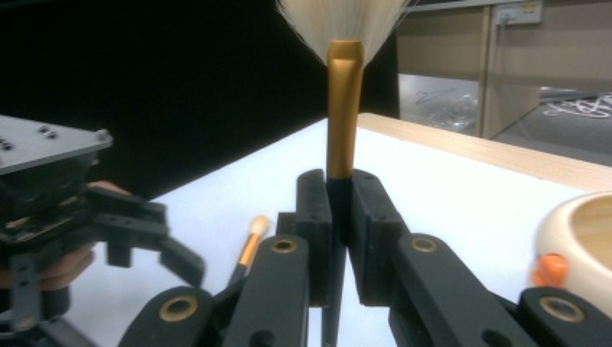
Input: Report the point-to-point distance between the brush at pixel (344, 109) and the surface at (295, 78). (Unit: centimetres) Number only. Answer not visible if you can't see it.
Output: 102.0
